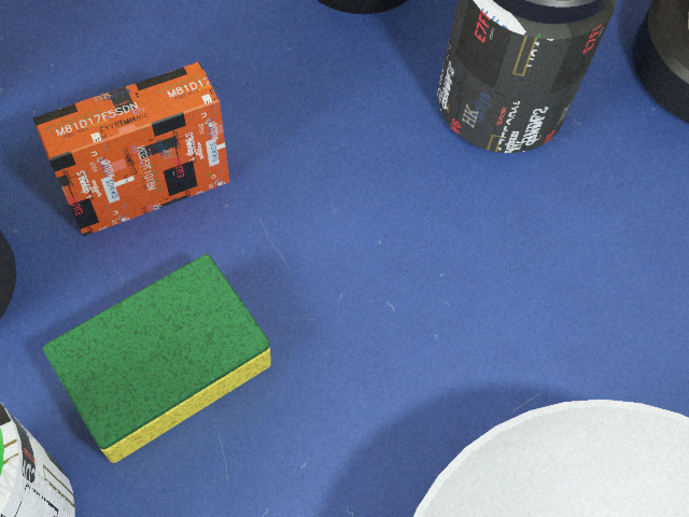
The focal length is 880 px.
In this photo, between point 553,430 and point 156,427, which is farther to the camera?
point 156,427

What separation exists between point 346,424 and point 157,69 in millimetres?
242

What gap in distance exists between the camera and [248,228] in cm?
47.6

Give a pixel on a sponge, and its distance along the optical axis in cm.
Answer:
(158, 357), 40.8 cm

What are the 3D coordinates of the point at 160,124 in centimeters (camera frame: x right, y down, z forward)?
(-8.7, -6.4, 41.8)

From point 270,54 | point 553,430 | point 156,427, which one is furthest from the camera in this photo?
point 270,54

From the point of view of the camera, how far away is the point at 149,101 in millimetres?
421

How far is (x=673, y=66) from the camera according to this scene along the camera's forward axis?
0.500m

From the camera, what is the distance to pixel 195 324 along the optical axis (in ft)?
1.366

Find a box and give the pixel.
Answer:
[137, 148]

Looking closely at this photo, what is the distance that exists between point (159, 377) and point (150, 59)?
21.5 centimetres

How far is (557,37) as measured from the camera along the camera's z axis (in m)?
0.415

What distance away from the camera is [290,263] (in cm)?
46.8

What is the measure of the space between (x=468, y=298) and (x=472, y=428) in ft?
0.228

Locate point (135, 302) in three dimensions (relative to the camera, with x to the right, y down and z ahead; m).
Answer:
(-0.100, 0.021, 0.420)

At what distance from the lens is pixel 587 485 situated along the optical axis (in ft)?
1.306

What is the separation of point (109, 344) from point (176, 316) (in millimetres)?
33

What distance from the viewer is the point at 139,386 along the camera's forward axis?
0.401 meters
